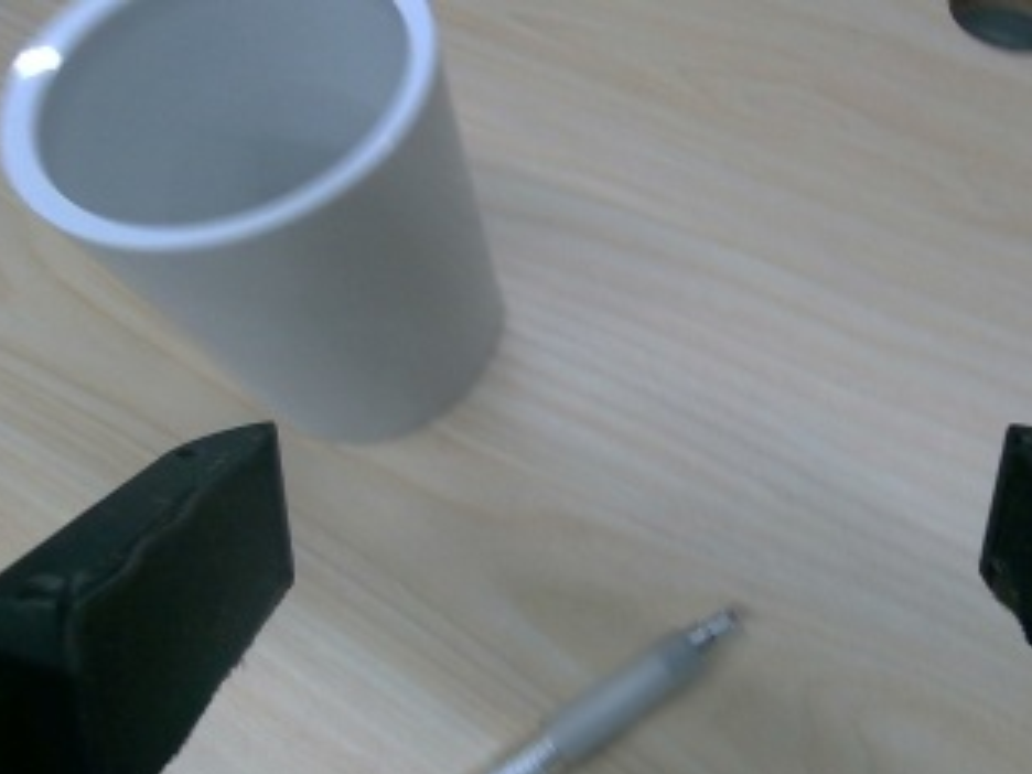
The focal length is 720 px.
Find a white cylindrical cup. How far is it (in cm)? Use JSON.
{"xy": [269, 213], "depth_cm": 12.4}
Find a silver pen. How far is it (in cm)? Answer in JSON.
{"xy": [610, 709], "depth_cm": 16.9}
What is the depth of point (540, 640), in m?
0.182
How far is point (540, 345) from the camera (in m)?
0.218
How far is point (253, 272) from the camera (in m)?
0.131
